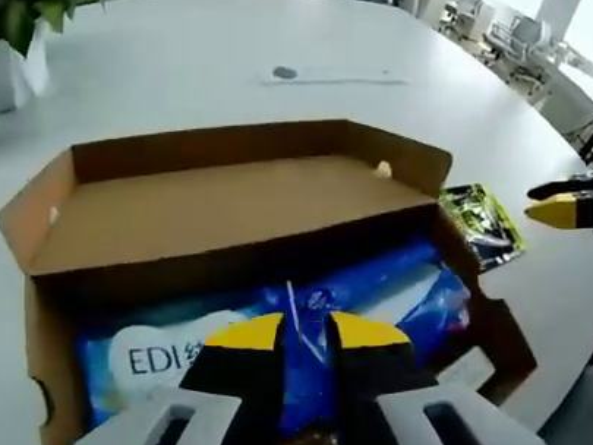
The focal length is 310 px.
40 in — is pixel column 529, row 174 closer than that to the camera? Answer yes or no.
Yes.
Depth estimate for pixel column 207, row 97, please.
15.4 in.
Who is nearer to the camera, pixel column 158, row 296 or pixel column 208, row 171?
Pixel column 158, row 296.
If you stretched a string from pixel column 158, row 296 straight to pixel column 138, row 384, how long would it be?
2.5 in.
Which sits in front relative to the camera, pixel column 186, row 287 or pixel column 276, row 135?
Pixel column 186, row 287.
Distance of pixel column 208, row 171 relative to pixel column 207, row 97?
6.7 in.
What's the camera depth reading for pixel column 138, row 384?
6.4 in.
